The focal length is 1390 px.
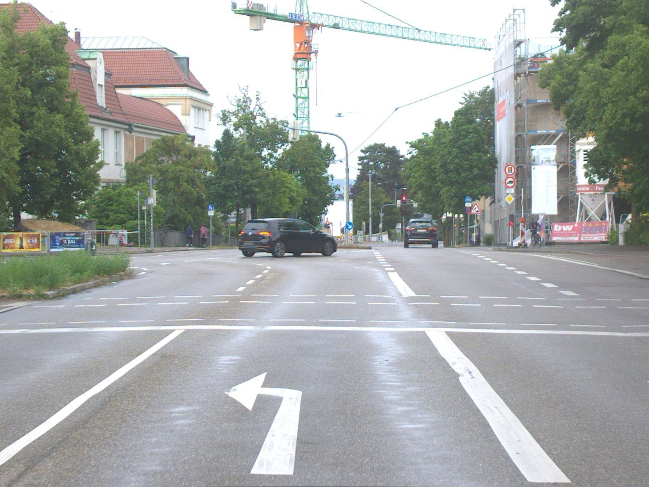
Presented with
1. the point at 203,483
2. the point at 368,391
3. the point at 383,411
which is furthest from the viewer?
the point at 368,391

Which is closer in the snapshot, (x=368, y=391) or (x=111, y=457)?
(x=111, y=457)

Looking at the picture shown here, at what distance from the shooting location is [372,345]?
16128 mm

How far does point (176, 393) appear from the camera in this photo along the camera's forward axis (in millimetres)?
11699

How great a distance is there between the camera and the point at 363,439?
947 centimetres

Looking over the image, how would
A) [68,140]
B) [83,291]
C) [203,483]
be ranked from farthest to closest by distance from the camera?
[68,140], [83,291], [203,483]

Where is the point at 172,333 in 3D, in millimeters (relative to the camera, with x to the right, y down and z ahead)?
(-1893, 1119, 17319)

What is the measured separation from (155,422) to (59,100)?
66.9 meters

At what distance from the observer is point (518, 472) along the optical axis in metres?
8.31

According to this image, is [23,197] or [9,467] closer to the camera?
[9,467]

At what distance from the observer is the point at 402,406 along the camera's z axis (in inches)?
440

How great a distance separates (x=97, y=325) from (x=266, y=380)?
21.9 feet

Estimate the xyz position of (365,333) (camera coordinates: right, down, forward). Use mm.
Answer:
(519, 1122, 17508)

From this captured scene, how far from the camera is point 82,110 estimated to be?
77.1 m

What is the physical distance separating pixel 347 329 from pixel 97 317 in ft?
14.1

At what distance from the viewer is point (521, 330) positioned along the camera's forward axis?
60.7ft

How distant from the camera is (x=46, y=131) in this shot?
73.6m

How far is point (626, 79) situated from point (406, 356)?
4053 centimetres

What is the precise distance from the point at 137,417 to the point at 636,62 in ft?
149

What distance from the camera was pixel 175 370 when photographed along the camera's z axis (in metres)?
13.1

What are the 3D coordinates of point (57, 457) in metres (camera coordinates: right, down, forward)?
(-1.61, 1.29, 8.38)

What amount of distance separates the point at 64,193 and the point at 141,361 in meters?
66.4

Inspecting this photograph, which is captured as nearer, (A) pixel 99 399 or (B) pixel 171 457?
(B) pixel 171 457
